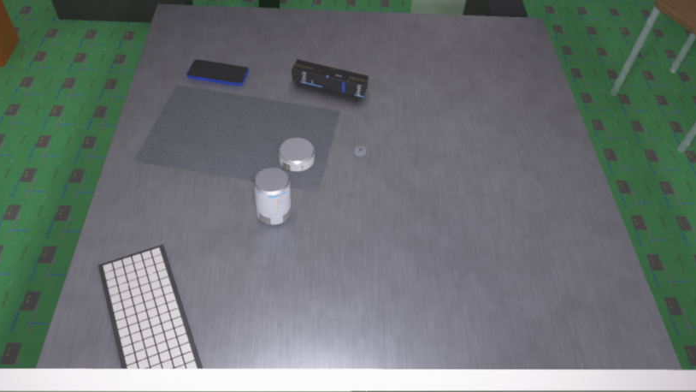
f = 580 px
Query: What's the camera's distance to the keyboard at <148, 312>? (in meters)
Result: about 1.10 m
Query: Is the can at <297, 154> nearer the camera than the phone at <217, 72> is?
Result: yes
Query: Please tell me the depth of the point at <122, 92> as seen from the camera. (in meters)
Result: about 2.40 m
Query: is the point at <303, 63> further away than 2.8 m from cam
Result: no
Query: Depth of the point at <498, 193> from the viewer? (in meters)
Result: about 1.36 m
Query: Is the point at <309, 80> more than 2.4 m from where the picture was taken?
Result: no
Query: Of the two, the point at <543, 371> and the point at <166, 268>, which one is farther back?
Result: the point at <166, 268>
